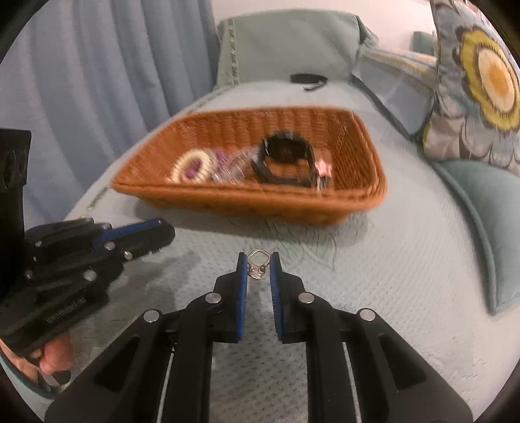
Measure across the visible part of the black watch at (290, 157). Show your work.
Physical size ≈ 5.9 cm
Opposite edges: (258, 155), (314, 160)
Apparent size = √((314 − 258)² + (160 − 155)²) = 56 px
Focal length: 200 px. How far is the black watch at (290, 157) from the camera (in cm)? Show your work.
Depth = focal length × physical size ÷ apparent size = 200 × 5.9 ÷ 56 = 21.1 cm
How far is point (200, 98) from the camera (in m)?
0.808
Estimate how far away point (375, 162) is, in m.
0.149
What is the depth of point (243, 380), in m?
0.104
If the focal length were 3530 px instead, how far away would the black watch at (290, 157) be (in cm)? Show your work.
Depth = focal length × physical size ÷ apparent size = 3530 × 5.9 ÷ 56 = 371.9 cm
